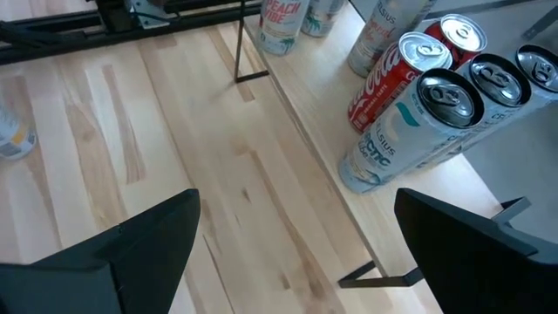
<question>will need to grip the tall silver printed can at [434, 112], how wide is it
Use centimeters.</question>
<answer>5.1 centimetres</answer>
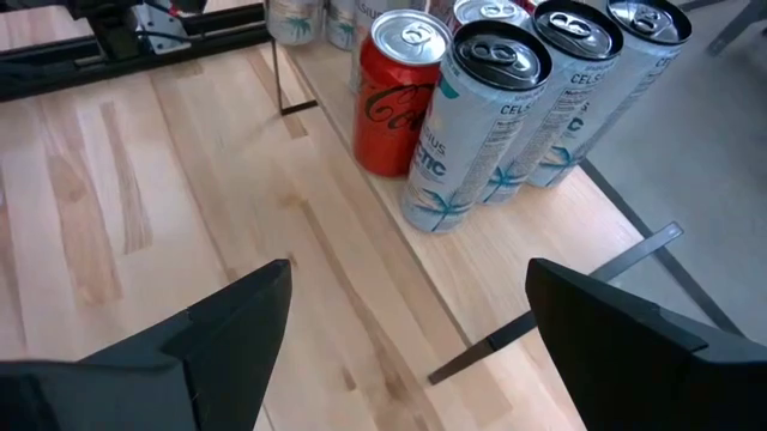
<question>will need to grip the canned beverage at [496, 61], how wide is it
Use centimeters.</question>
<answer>5.1 centimetres</answer>
